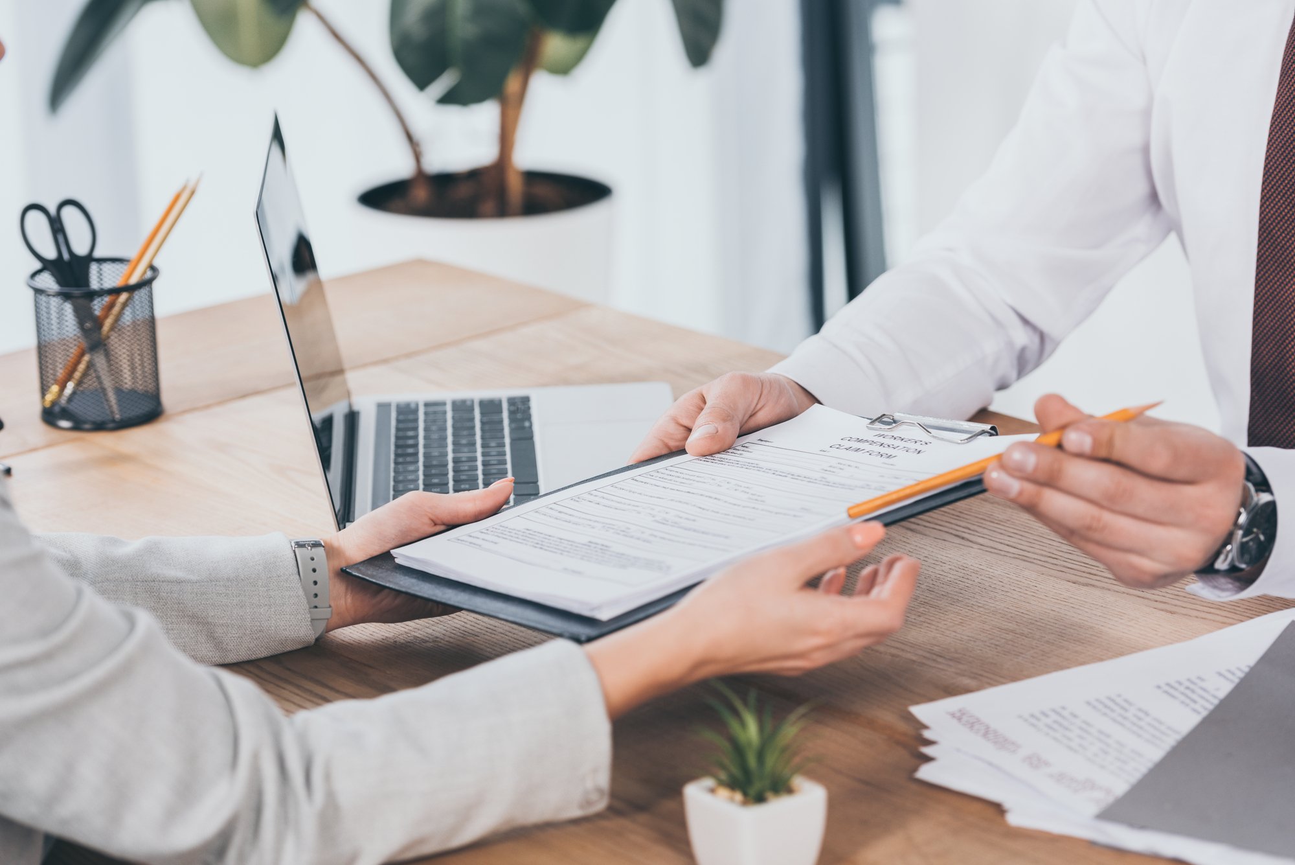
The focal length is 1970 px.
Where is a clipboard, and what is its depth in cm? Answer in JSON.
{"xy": [590, 626], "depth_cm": 92.9}
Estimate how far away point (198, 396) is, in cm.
142.2
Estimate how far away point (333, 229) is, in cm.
260.0
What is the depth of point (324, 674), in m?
1.031
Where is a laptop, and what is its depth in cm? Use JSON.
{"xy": [431, 421], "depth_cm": 132.1}
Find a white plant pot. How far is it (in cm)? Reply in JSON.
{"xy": [500, 245], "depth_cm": 223.3}
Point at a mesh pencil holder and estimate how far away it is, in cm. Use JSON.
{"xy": [97, 350], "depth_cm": 135.1}
